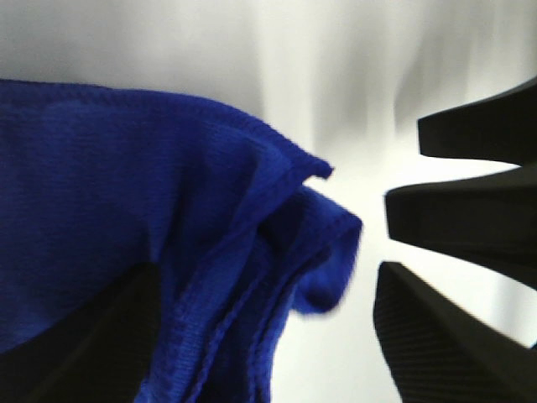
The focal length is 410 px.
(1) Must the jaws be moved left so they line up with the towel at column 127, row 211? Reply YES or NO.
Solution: YES
